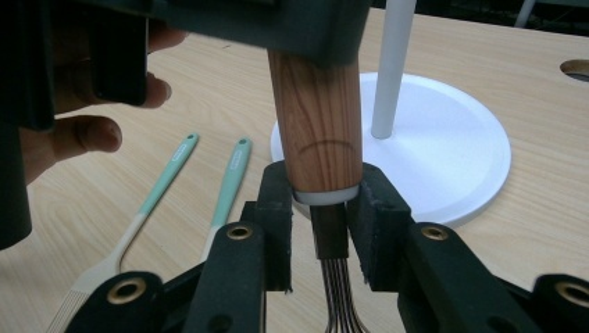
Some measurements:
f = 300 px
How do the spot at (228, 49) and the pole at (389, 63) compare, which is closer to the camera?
pole at (389, 63)
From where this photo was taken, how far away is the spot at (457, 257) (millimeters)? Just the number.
61
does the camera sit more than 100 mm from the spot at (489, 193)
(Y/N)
Y.
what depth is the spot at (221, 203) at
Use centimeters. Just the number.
25.3
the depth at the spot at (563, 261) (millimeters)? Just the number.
194
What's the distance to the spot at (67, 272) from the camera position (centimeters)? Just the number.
23.3
